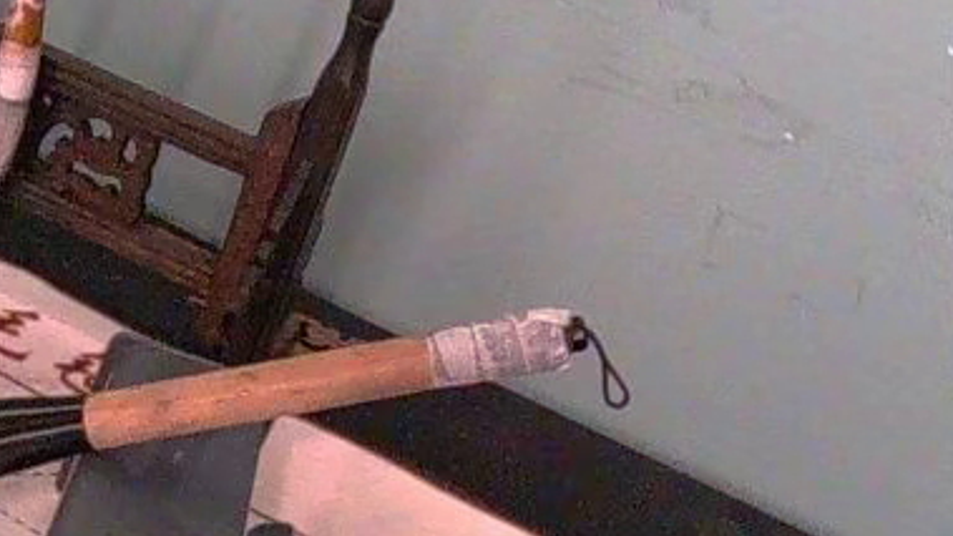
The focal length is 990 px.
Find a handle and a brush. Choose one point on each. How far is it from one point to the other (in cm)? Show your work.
Handle: pixel (514, 346), depth ≈ 22.2 cm
Brush: pixel (21, 31), depth ≈ 30.5 cm
Offset across the image ≈ 17.1 cm
Depth offset = 30.5 - 22.2 = 8.3 cm
Straight-line distance = √(offset across the image² + depth offset²) = √(17.1² + 8.3²) = 19.0 cm
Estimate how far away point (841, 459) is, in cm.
42.4
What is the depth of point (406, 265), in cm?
45.0
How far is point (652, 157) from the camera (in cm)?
40.2
